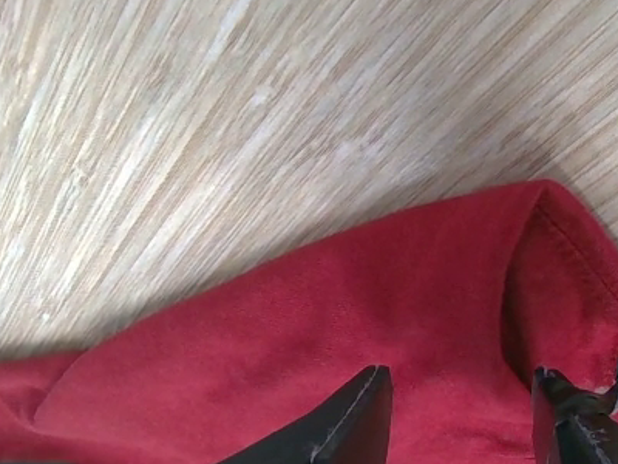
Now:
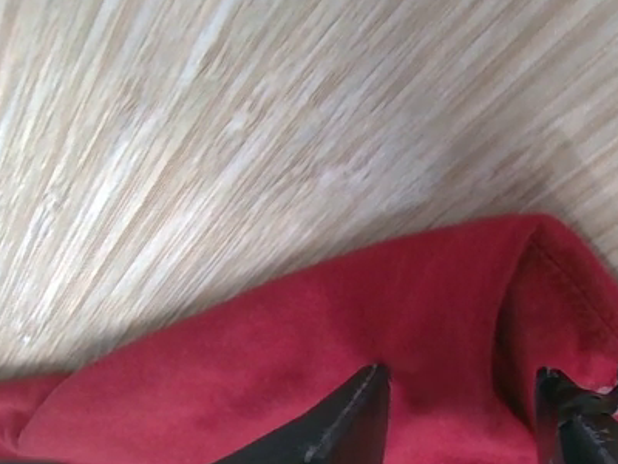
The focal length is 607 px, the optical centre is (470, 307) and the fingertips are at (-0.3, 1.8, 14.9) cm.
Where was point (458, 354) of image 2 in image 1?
[467, 320]
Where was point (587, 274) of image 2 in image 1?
[591, 242]
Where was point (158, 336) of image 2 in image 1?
[175, 309]
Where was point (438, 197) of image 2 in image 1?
[449, 168]
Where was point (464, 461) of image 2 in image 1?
[470, 431]
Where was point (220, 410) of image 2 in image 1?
[233, 381]
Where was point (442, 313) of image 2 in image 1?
[452, 278]
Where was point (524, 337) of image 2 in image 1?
[529, 304]
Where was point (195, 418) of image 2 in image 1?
[208, 390]
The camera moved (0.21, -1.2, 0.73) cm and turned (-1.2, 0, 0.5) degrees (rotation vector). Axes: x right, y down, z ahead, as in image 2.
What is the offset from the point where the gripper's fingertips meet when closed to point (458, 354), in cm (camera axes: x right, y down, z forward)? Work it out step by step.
Same point in image 1: (467, 320)
Lens distortion: small
Without the rotation = (467, 320) rotated by (1.2, 0, -0.5) degrees = (467, 307)
Disparity in y = 307 - 354 = -47 px
Pixels from centre = 307 - 307 = 0 px
Depth = (focal length * move down - pixels from centre * move ahead) / disparity = (607 * (-1.2) - 0 * 0.73) / (-47) = (-728.4 - 0) / (-47) = -728.4 / (-47) = 15.5 cm
Right of the camera = (x - centre x) * depth / focal length = (458 - 470) * 15.5 / 607 = -0.3 cm
Down from the camera = (y - centre y) * depth / focal length = (354 - 307) * 15.5 / 607 = 1.2 cm
Offset = (right, down, depth) - fingertips = (-0.3, 1.2, 15.5) - (-0.3, 1.8, 14.9) = (0.0, -0.6, 0.6) cm
Between the fingers? maybe
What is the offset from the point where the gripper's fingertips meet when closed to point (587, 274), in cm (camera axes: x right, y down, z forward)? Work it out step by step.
Same point in image 1: (591, 242)
Lens distortion: small
Without the rotation = (591, 242) rotated by (1.2, 0, -0.5) degrees = (591, 228)
Disparity in y = 228 - 274 = -46 px
Pixels from centre = 228 - 307 = -79 px
Depth = (focal length * move down - pixels from centre * move ahead) / disparity = (607 * (-1.2) - (-79) * 0.73) / (-46) = (-728.4 - (-57.67)) / (-46) = -670.73 / (-46) = 14.6 cm
Right of the camera = (x - centre x) * depth / focal length = (587 - 470) * 14.6 / 607 = 2.8 cm
Down from the camera = (y - centre y) * depth / focal length = (274 - 307) * 14.6 / 607 = -0.8 cm
Offset = (right, down, depth) - fingertips = (2.8, -0.8, 14.6) - (-0.3, 1.8, 14.9) = (3.1, -2.6, -0.3) cm
Between the fingers? no
